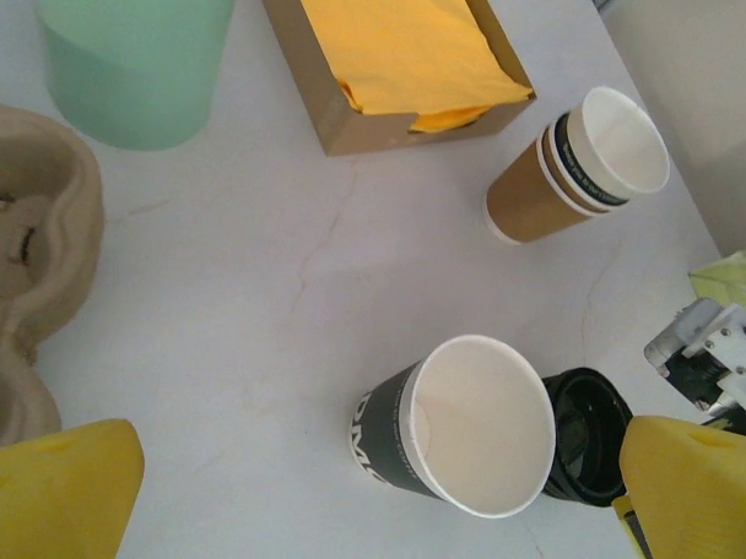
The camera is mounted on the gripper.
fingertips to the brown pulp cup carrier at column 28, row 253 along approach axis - 0.142 meters
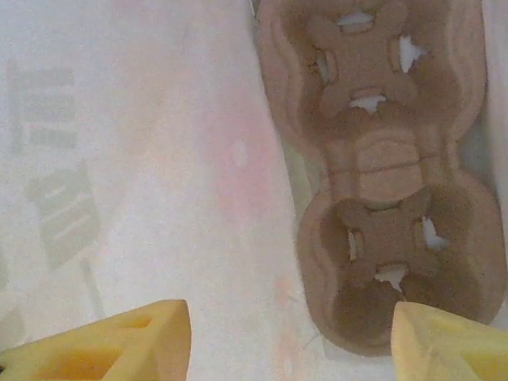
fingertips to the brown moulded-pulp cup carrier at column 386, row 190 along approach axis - 0.123 meters
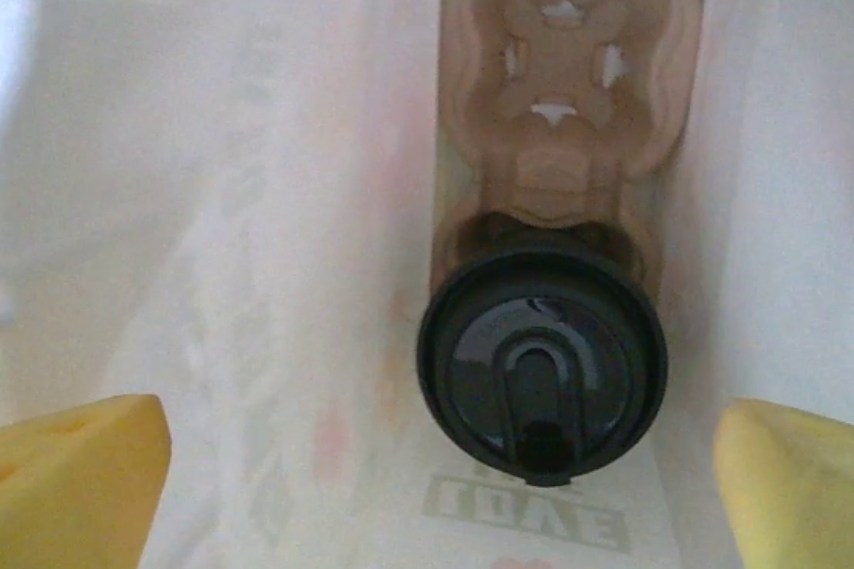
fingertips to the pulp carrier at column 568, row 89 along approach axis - 0.222 meters
